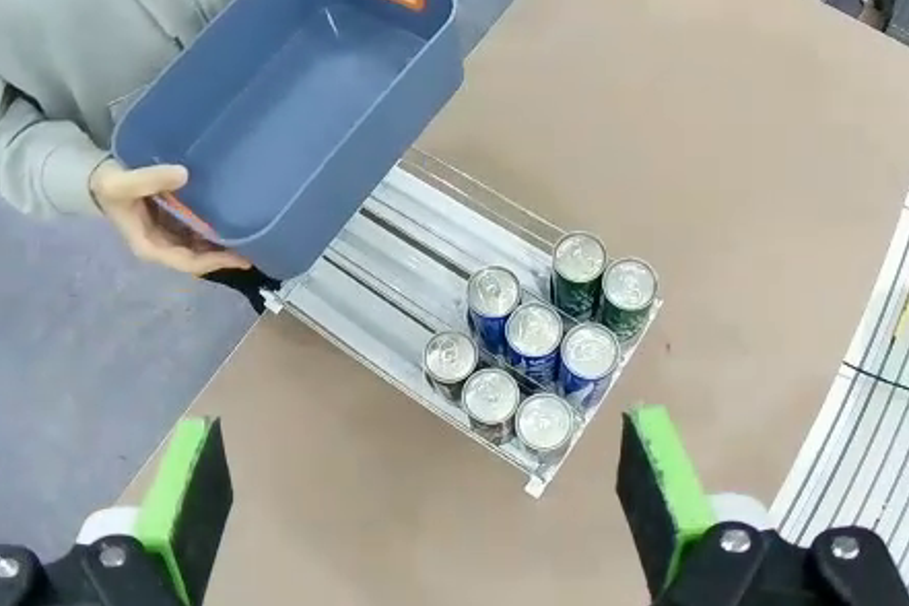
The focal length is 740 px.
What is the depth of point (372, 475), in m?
0.75
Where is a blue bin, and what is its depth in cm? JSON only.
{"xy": [291, 106], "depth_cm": 70.3}
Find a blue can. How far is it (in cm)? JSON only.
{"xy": [534, 328], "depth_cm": 65.2}
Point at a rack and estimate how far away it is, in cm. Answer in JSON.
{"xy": [388, 283], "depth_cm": 84.1}
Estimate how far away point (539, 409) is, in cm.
63.4
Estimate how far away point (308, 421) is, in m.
0.78
